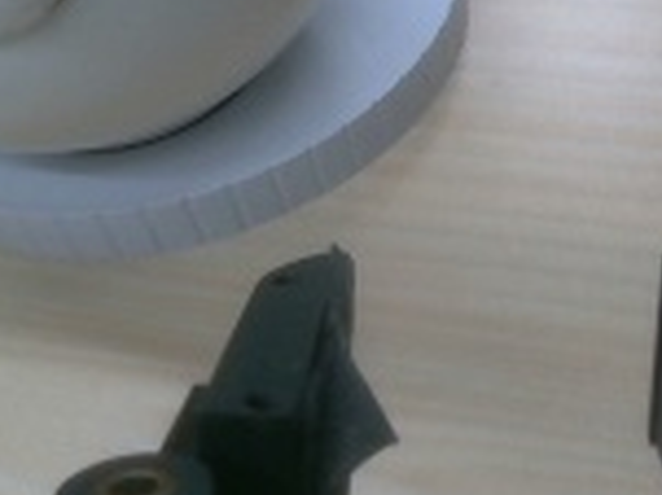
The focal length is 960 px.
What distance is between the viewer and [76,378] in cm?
21.0

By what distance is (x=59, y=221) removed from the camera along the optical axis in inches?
8.96

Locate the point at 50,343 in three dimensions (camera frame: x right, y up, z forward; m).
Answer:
(-0.062, -0.022, 0.219)

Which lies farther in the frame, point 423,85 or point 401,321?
point 423,85

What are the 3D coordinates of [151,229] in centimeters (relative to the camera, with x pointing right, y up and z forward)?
(-4.1, 0.4, 22.6)

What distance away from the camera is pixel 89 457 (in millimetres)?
196

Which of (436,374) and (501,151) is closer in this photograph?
(436,374)

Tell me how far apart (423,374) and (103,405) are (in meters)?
0.068

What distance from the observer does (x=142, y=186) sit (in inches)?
8.93

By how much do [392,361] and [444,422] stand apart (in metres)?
0.019

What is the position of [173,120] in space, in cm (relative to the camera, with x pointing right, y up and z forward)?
(-3.4, 2.8, 21.4)

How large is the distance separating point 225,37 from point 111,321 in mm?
70

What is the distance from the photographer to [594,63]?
24.2 cm

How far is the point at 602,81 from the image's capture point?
238 mm

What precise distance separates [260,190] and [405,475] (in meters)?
0.078

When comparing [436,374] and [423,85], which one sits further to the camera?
[423,85]

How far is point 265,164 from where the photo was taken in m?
0.223

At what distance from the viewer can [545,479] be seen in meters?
0.172

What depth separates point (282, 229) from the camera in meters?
0.227

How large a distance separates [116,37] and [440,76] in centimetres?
9.3

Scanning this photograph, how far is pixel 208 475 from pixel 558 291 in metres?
0.140
